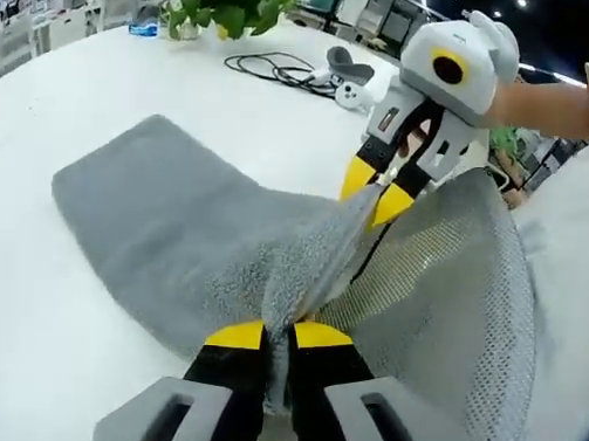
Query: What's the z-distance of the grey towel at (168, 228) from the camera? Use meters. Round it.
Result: 0.22
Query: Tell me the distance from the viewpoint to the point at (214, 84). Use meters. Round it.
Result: 0.43
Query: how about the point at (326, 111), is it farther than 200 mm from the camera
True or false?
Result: true
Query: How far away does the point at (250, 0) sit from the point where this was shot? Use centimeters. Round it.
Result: 43
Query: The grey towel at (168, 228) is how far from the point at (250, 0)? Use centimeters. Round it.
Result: 59
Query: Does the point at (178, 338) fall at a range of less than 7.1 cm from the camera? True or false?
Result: false
